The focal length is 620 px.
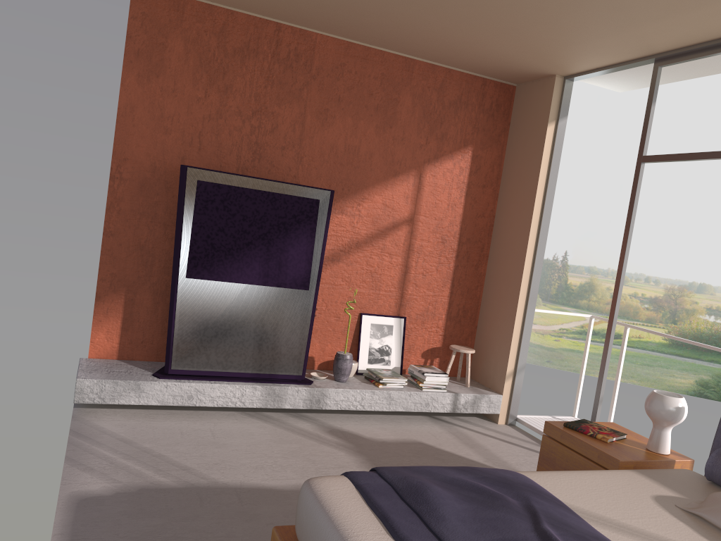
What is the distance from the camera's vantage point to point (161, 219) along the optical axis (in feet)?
16.2

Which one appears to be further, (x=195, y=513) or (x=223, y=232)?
(x=223, y=232)

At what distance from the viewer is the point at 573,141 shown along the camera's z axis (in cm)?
2141

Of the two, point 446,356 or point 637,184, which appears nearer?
point 637,184

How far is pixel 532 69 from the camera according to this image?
542 centimetres

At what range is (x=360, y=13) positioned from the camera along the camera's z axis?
465cm

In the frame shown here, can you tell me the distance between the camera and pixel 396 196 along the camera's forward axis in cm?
568

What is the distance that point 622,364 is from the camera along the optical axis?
5571 millimetres

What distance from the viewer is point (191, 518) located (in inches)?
126

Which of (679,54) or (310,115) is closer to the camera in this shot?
(679,54)

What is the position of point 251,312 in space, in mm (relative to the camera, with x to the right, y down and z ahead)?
(-849, 325, 4841)

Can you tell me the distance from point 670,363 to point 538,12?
19487 millimetres

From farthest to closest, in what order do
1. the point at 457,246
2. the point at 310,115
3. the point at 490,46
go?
1. the point at 457,246
2. the point at 310,115
3. the point at 490,46

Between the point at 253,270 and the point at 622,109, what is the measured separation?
1949 cm

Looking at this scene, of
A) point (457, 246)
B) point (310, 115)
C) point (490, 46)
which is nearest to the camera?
point (490, 46)

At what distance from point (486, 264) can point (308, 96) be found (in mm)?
2352

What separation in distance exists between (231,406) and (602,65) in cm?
399

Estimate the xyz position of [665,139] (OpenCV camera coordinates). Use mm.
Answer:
(10021, -4321, 20548)

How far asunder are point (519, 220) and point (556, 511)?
3.61 metres

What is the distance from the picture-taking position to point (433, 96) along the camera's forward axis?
18.7ft

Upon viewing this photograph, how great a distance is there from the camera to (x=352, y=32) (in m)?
5.12

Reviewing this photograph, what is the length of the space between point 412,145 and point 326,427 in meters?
2.60

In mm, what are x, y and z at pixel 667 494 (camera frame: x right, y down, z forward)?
(1436, 1050, 2923)
